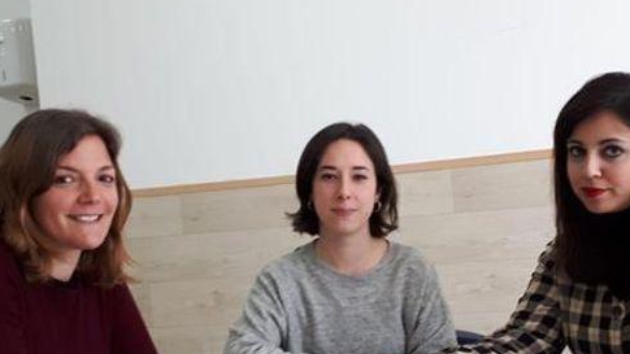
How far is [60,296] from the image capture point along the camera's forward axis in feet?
5.33

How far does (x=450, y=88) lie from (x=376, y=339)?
122 centimetres

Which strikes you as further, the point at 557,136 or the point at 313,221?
the point at 313,221

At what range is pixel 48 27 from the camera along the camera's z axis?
357 cm

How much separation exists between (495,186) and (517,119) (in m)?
0.23

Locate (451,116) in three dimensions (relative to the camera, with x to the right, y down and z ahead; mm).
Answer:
(467, -208, 2941)

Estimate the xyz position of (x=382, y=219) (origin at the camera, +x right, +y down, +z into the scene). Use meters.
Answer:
(0.17, 0.11, 2.15)

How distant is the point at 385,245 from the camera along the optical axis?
2116 mm

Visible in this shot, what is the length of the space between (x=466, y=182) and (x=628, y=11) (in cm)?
75

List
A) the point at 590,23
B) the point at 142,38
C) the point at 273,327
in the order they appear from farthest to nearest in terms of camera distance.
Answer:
1. the point at 142,38
2. the point at 590,23
3. the point at 273,327

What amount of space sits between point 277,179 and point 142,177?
581 mm

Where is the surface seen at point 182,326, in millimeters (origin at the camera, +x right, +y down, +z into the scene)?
(-509, 576, 3324)

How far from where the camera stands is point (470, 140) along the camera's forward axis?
9.58 feet

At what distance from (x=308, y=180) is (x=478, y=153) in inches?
38.6

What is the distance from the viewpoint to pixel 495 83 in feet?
9.48

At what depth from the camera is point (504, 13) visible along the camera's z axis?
2.88m

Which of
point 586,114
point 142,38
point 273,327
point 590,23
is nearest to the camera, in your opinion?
point 586,114

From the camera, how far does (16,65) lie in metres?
3.70

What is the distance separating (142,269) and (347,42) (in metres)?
1.19

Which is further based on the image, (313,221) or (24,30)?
(24,30)

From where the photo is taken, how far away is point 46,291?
159 cm

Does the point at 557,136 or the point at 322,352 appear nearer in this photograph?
the point at 557,136

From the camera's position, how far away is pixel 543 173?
281cm
